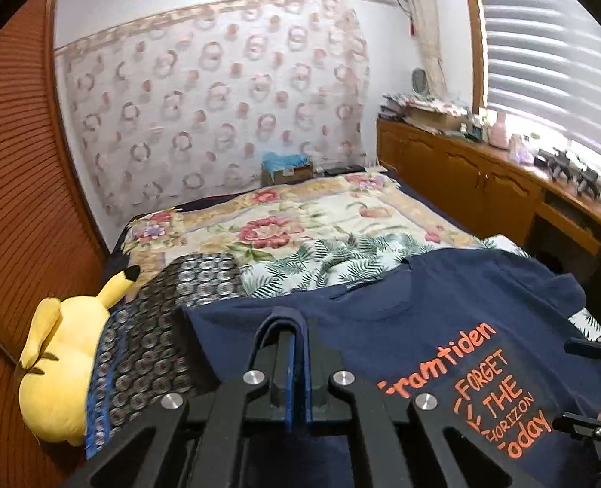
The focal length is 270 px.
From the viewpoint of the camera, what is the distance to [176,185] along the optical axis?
1.804 meters

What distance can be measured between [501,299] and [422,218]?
31.81 inches

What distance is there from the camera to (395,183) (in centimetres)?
138.8

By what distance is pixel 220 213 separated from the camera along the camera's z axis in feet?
3.959

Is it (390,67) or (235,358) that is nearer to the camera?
(235,358)

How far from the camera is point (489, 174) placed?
1.194 metres

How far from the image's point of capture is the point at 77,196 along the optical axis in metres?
0.779

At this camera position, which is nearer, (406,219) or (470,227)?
(406,219)

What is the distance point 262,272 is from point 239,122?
1448mm

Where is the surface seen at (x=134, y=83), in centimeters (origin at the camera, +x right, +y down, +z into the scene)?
(-114.2, -112.8, 130.2)

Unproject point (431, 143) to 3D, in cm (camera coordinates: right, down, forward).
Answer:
(90.8, -71.0, 158.5)

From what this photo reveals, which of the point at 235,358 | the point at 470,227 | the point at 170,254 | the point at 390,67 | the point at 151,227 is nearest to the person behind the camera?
the point at 235,358

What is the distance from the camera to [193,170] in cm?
179.9

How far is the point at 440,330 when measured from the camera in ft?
0.946

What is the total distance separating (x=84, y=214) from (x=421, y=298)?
1.196 meters

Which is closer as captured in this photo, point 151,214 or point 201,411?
point 201,411

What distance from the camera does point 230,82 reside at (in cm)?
157.3

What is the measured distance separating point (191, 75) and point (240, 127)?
1.821 ft

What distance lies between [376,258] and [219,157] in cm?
152.8

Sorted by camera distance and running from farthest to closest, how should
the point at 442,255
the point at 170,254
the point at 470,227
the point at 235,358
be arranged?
1. the point at 470,227
2. the point at 170,254
3. the point at 442,255
4. the point at 235,358

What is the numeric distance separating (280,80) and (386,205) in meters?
1.269

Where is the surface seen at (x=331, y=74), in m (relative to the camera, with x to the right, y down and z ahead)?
(0.235, -1.318, 1.725)

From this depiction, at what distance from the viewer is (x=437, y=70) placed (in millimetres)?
1557
